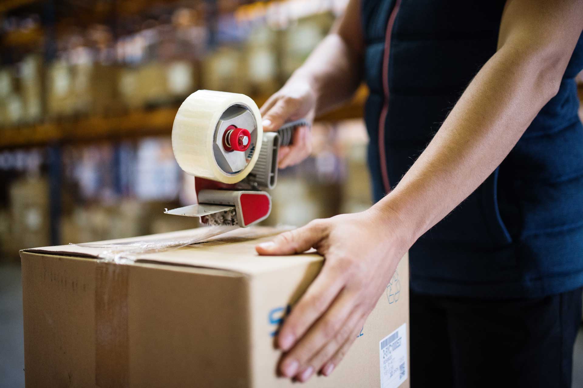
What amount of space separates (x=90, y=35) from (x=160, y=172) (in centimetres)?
163

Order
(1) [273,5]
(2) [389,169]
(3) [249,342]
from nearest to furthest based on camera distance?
1. (3) [249,342]
2. (2) [389,169]
3. (1) [273,5]

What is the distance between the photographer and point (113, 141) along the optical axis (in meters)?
3.56

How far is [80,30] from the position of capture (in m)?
4.32

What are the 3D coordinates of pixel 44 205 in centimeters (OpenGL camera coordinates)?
(-215, -10, -370)

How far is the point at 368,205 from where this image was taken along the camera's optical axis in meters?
2.06

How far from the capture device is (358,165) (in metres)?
2.06

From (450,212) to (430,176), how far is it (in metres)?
0.27

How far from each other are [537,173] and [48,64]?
3661 mm

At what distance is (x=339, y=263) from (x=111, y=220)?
10.0 ft

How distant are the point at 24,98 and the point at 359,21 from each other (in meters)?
3.32

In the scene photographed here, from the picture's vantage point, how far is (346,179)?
2.17 metres

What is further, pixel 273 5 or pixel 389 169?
pixel 273 5

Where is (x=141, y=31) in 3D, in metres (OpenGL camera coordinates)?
(-1.44, 1.57, -4.09)

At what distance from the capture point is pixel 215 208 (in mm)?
671

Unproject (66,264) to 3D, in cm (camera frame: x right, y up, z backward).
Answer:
(-31, -10, -58)

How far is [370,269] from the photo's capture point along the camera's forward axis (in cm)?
47

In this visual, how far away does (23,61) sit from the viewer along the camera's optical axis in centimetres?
476

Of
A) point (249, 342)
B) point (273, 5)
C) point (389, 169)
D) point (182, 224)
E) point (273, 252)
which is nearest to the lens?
point (249, 342)

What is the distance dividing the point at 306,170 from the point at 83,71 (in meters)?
1.82

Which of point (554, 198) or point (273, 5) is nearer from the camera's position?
point (554, 198)

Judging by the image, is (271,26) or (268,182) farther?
(271,26)

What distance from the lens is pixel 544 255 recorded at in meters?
0.72
